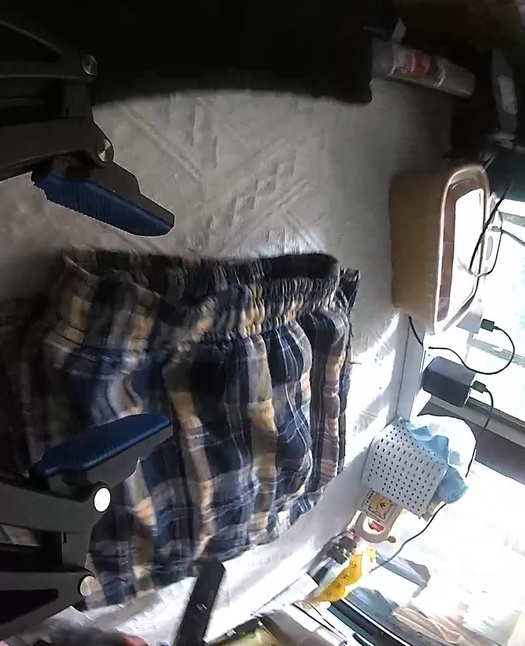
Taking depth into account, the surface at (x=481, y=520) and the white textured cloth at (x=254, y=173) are 2443 millimetres apart.
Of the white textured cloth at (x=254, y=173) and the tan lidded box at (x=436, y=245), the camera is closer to the white textured cloth.
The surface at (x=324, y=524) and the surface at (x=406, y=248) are 391 millimetres apart.
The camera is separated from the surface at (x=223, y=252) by 167 millimetres.
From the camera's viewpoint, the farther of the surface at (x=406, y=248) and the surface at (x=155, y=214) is the surface at (x=406, y=248).
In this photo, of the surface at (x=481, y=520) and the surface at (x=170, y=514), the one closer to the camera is the surface at (x=170, y=514).
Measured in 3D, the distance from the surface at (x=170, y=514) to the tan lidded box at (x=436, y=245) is 269 millimetres.
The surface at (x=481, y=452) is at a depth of 396 millimetres.
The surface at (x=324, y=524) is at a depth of 399 millimetres.
